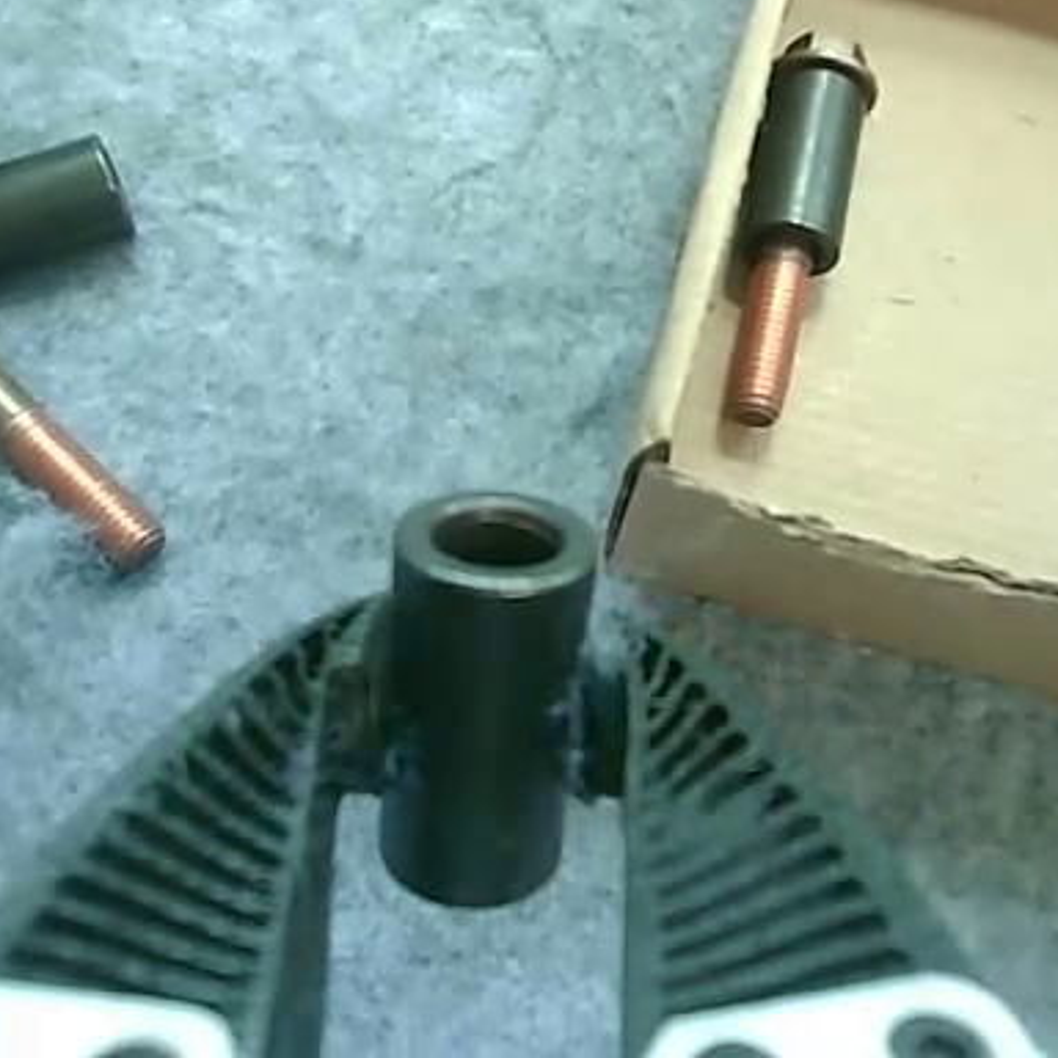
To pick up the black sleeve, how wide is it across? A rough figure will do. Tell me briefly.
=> Approximately 17mm.
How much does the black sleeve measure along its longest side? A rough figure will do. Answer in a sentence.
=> My estimate is 40mm.
